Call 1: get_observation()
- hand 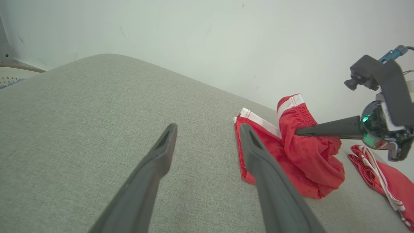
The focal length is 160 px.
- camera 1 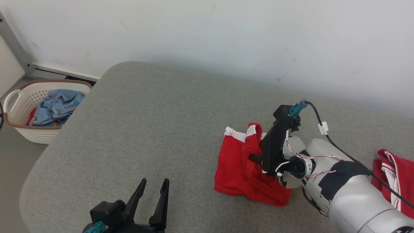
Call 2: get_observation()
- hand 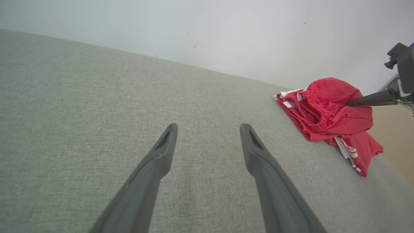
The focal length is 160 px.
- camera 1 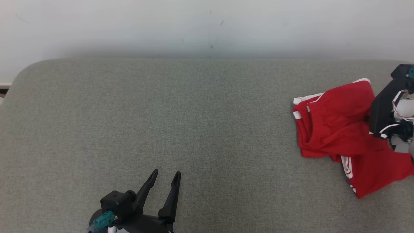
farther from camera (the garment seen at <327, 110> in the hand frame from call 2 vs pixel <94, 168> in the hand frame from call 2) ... The garment seen at <327, 110> in the hand frame from call 2.
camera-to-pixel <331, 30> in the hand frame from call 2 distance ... 60.3 cm.
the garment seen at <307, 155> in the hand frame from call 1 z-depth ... 21.4 cm.
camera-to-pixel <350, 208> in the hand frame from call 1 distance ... 25.1 cm.
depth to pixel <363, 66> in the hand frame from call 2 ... 79.0 cm.
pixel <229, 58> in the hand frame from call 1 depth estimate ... 58.5 cm.
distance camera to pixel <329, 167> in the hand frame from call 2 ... 26.5 cm.
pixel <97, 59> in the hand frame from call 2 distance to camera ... 26.6 cm.
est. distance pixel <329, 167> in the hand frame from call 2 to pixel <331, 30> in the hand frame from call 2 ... 61.6 cm.
